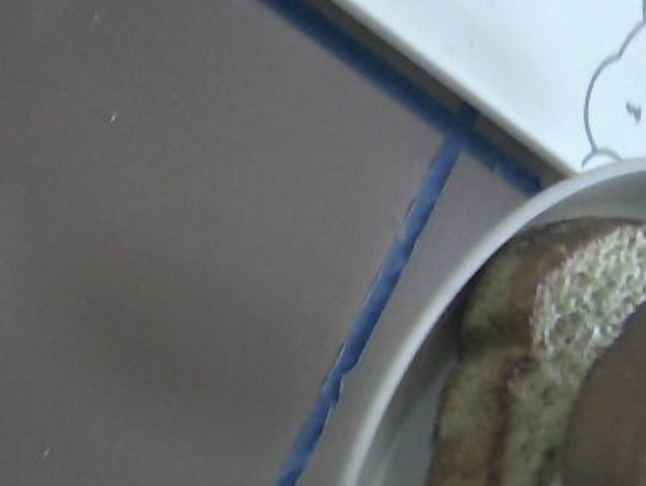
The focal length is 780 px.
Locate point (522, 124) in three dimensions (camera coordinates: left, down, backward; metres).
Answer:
(-0.078, -0.047, -0.317)

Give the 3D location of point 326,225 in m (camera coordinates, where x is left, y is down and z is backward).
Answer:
(-0.001, -0.006, -0.284)

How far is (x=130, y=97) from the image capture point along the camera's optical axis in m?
0.242

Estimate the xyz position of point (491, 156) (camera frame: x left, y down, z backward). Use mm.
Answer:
(-66, -34, -315)

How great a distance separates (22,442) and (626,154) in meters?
0.267

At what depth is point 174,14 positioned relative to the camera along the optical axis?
0.802 ft

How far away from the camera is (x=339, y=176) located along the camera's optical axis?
284mm

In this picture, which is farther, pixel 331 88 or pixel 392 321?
pixel 392 321

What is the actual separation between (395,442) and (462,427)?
18 millimetres

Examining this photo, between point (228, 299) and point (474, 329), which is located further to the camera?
point (228, 299)

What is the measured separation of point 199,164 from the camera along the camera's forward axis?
257 mm

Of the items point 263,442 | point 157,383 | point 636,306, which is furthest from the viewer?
point 263,442

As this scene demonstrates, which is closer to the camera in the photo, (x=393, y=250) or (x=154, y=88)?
(x=154, y=88)

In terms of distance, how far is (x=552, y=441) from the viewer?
15.3cm

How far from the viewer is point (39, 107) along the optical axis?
229 millimetres

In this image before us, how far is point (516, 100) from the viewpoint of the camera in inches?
12.31

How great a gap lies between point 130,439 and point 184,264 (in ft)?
0.204

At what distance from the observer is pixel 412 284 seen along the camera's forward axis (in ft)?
1.010

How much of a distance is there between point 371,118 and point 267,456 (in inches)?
5.08

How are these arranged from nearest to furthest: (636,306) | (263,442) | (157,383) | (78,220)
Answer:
1. (636,306)
2. (78,220)
3. (157,383)
4. (263,442)

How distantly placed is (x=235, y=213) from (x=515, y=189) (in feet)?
0.399

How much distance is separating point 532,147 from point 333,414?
13.2 cm

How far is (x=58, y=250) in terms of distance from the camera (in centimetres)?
23.9
